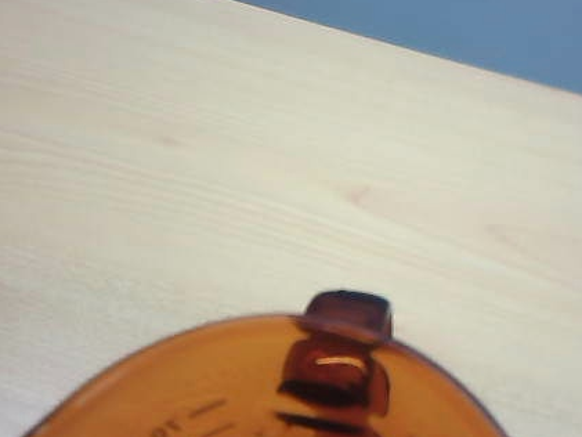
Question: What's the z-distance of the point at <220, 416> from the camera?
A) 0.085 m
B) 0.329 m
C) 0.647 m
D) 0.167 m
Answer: A)

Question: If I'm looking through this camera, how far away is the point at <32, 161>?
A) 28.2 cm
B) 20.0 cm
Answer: A)

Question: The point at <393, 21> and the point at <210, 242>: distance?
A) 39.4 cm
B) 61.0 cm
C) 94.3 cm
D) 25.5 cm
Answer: D)

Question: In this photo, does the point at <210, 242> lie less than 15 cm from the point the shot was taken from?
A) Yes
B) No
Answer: B)

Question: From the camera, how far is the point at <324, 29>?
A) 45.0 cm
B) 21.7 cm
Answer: A)

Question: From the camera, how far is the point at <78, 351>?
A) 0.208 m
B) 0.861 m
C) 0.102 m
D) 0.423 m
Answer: A)

